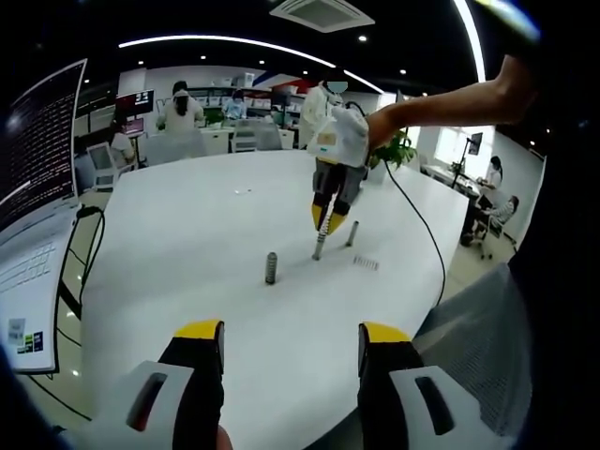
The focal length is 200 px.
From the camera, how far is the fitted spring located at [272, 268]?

11.6 inches

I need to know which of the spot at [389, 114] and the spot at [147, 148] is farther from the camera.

the spot at [147, 148]

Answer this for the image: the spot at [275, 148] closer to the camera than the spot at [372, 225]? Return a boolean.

false

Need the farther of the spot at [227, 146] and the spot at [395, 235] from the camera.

the spot at [227, 146]

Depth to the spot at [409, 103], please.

8.9 inches

